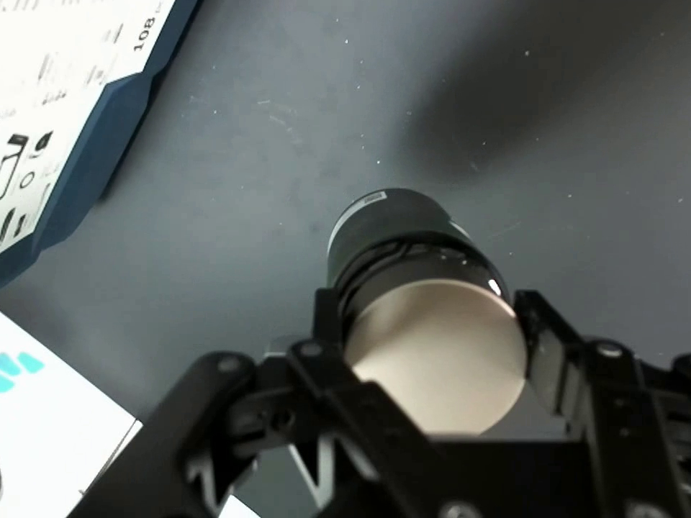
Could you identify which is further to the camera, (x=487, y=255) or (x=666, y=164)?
(x=487, y=255)

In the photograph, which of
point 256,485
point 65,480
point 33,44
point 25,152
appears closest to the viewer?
point 33,44

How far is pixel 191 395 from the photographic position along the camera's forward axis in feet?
0.34

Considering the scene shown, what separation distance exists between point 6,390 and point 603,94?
535mm

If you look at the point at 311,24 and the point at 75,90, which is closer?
the point at 75,90

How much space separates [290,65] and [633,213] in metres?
0.25

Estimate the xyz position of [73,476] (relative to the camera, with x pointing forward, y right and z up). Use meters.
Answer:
(0.491, -0.257, -0.205)

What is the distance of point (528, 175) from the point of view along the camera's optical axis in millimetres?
364

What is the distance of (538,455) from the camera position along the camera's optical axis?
0.305ft

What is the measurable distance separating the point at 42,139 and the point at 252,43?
0.489ft

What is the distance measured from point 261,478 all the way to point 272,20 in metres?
0.45

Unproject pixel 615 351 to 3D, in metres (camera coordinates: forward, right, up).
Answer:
(0.124, 0.063, -0.022)

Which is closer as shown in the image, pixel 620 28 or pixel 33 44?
pixel 33 44

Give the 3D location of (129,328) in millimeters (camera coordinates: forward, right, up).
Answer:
(486, -201, -65)

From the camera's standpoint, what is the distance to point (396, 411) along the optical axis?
0.09m

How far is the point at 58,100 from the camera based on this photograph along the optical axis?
24.9 cm

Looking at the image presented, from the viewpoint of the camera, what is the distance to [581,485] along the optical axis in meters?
0.09

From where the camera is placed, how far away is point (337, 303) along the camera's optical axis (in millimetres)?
150

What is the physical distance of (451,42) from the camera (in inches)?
12.99

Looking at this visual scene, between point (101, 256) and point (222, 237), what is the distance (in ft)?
0.38

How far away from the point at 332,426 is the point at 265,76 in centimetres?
30.8

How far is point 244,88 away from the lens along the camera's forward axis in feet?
1.19

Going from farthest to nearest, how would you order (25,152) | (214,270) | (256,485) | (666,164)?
(256,485)
(214,270)
(666,164)
(25,152)
